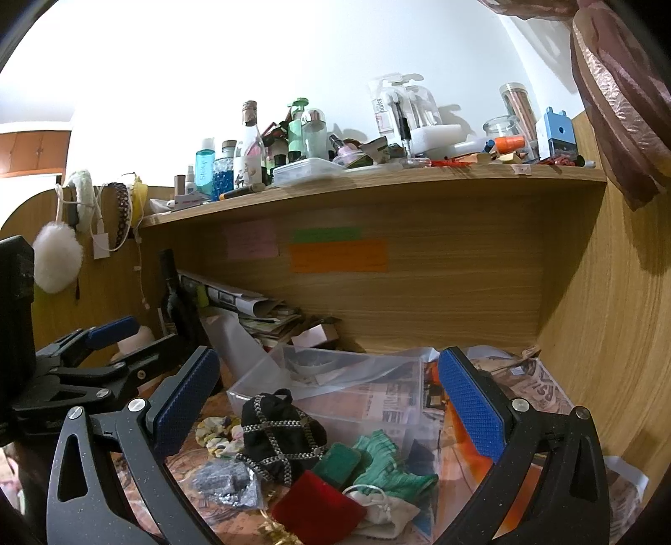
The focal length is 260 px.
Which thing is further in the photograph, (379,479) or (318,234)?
(318,234)

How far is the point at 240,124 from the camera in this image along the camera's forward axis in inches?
21.44

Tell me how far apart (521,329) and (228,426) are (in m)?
0.540

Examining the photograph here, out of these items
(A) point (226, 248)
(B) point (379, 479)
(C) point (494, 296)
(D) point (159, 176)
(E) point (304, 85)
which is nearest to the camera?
(B) point (379, 479)

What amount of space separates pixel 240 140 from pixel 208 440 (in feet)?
1.469

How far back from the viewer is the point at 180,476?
0.709ft

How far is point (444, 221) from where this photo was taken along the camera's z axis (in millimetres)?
421

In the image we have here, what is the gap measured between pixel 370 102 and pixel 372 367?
511 millimetres

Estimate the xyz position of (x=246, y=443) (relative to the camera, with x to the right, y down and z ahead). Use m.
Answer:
(-0.096, 0.193, 0.246)

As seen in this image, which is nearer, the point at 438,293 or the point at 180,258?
the point at 438,293

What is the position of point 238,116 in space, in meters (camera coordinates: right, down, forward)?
(-0.234, -0.418, 0.544)

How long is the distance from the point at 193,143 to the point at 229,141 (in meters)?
0.363

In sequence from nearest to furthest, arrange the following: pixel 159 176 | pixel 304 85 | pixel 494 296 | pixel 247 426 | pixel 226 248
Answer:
pixel 247 426 < pixel 494 296 < pixel 304 85 < pixel 226 248 < pixel 159 176

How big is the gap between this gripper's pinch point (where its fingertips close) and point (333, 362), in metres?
0.335

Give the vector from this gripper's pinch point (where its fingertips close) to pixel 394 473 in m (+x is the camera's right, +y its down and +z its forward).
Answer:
(0.064, 0.157, 0.068)

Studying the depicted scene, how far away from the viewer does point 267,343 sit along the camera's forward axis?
47.9 centimetres

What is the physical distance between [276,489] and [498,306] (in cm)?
46.4

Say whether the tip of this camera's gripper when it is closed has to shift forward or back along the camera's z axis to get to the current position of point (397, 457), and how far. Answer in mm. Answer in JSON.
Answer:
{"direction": "forward", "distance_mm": 83}

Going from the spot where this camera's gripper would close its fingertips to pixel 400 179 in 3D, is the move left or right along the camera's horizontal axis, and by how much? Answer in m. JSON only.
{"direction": "right", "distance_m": 0.070}

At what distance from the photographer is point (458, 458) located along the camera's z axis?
0.236 meters

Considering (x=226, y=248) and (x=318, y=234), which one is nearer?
(x=318, y=234)

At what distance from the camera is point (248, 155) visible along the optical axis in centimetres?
33.2

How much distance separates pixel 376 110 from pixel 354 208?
0.631 feet

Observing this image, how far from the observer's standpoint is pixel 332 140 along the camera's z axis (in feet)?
1.248

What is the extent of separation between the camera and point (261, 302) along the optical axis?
0.513m

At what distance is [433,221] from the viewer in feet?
1.405

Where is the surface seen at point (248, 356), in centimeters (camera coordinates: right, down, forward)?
(-15.0, 14.7, 45.2)
